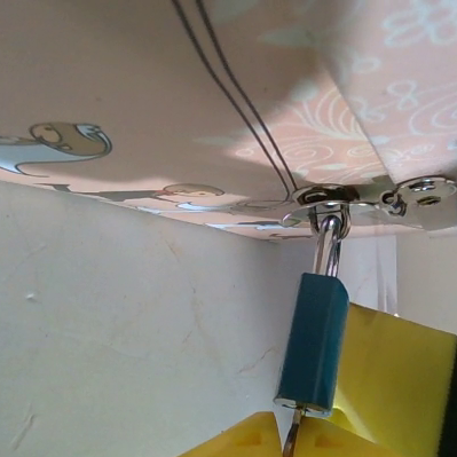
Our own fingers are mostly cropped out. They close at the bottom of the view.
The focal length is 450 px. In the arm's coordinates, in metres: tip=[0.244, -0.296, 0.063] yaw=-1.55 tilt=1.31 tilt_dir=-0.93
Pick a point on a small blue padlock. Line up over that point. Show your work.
Small blue padlock: at (313, 340)
Where the gripper would land: (290, 441)
Gap right in the picture ≈ -0.006 m, ignoring height (the point only appears right of the landing spot because of the viewpoint)
Gap up in the picture ≈ 0.021 m
Picture right, in the arm's axes = (cos(yaw), sin(yaw)) = (cos(-1.55), sin(-1.55)) = (0.021, -1.000)
Picture up, in the arm's axes = (-sin(yaw), cos(yaw)) = (1.000, 0.021)
Move = gap right × picture right + gap up × picture up = -0.006 × (0.021, -1.000) + 0.021 × (1.000, 0.021) = (0.021, 0.006) m
Goal = tip + move = (0.244, -0.296) + (0.021, 0.006) = (0.265, -0.290) m
Distance to move = √(0.021² + 0.006²) = 0.022 m
Lined up already (within 0.02 m)? 0.022 ≥ 0.02, so no
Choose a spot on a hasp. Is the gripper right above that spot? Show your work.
Hasp: at (364, 204)
Where the gripper would land: (290, 441)
Gap right in the picture ≈ 0.024 m
Gap up in the picture ≈ 0.057 m
Picture right, in the arm's axes = (cos(yaw), sin(yaw)) = (cos(-1.55), sin(-1.55)) = (0.021, -1.000)
Picture up, in the arm's axes = (-sin(yaw), cos(yaw)) = (1.000, 0.021)
Move = gap right × picture right + gap up × picture up = 0.024 × (0.021, -1.000) + 0.057 × (1.000, 0.021) = (0.058, -0.023) m
Goal = tip + move = (0.244, -0.296) + (0.058, -0.023) = (0.302, -0.319) m
Distance to move = √(0.058² + (-0.023)²) = 0.062 m
Lined up (within 0.02 m)? 0.062 ≥ 0.02, so no
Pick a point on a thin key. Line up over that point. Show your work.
Thin key: at (291, 443)
Where the gripper would land: (290, 441)
Gap right in the picture ≈ -0.015 m
Gap up in the picture ≈ 0.003 m
Picture right, in the arm's axes = (cos(yaw), sin(yaw)) = (cos(-1.55), sin(-1.55)) = (0.021, -1.000)
Picture up, in the arm's axes = (-sin(yaw), cos(yaw)) = (1.000, 0.021)
Move = gap right × picture right + gap up × picture up = -0.015 × (0.021, -1.000) + 0.003 × (1.000, 0.021) = (0.003, 0.015) m
Goal = tip + move = (0.244, -0.296) + (0.003, 0.015) = (0.247, -0.281) m
Distance to move = √(0.003² + 0.015²) = 0.015 m
Lined up already (within 0.02 m)? 0.015 < 0.02, so yes
